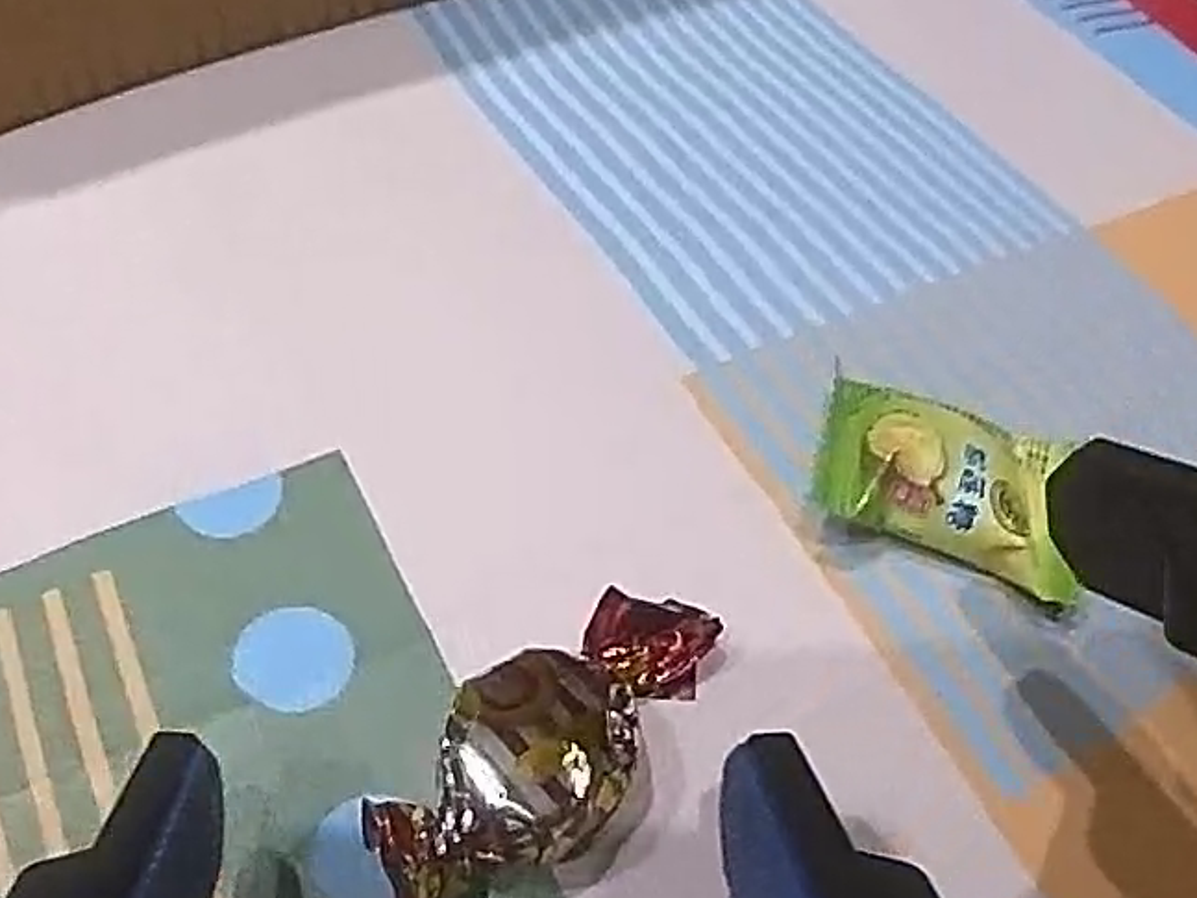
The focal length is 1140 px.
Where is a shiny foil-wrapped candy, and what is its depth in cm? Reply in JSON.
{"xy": [539, 741], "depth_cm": 12.8}
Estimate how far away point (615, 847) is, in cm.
13.7
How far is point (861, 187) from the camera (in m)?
0.217
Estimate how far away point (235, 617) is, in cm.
15.9
